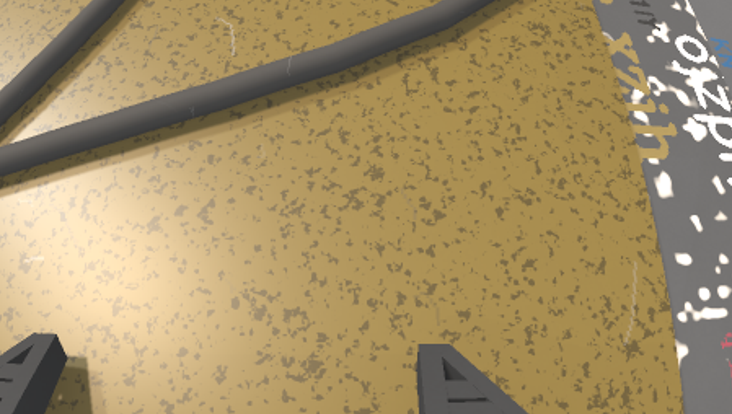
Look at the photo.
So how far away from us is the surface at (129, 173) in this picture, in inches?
4.4 inches
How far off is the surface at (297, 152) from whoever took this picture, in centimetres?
11.4 centimetres
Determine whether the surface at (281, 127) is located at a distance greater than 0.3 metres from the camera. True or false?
false
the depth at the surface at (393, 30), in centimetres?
12.2 centimetres
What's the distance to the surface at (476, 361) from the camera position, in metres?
0.096 metres
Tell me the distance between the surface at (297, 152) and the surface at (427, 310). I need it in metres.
0.041 metres
